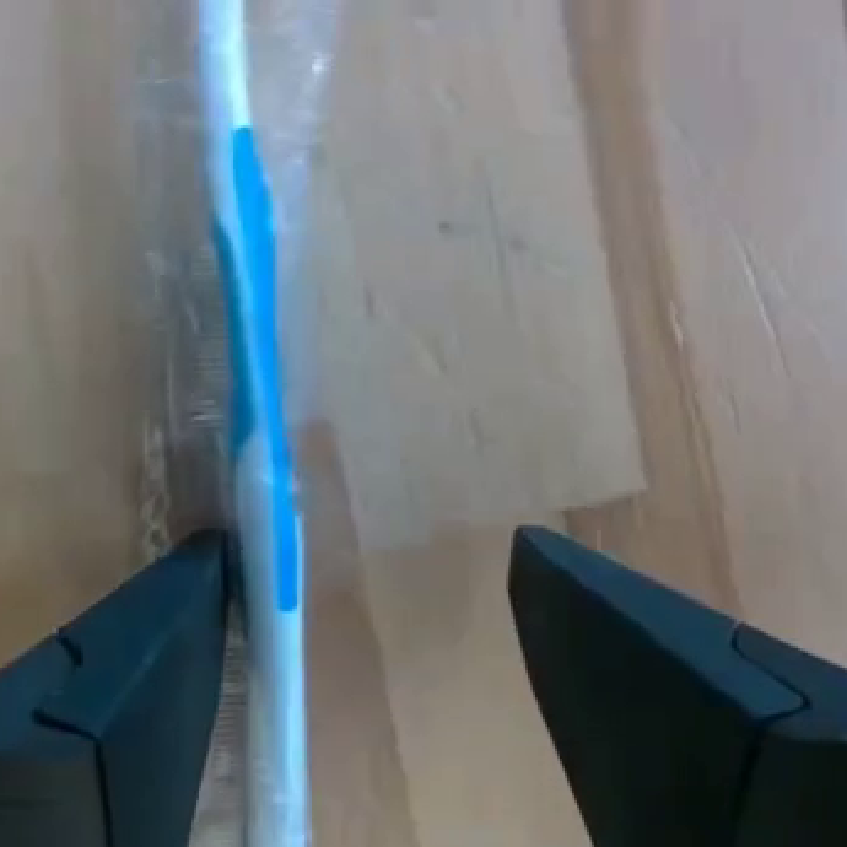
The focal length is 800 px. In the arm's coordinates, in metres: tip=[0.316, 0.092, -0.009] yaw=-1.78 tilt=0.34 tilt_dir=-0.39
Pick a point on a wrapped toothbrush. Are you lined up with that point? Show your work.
Wrapped toothbrush: at (256, 467)
Spot straight below the gripper: (382, 566)
Gap right in the picture ≈ -0.017 m
Gap up in the picture ≈ 0.014 m
Picture right, in the arm's axes = (cos(yaw), sin(yaw)) = (cos(-1.78), sin(-1.78)) = (-0.208, -0.978)
Picture up, in the arm's axes = (-sin(yaw), cos(yaw)) = (0.978, -0.208)
Move = gap right × picture right + gap up × picture up = -0.017 × (-0.208, -0.978) + 0.014 × (0.978, -0.208) = (0.017, 0.014) m
Goal = tip + move = (0.316, 0.092) + (0.017, 0.014) = (0.333, 0.106) m
Distance to move = √(0.017² + 0.014²) = 0.022 m
Lined up (within 0.02 m)? 0.022 ≥ 0.02, so no
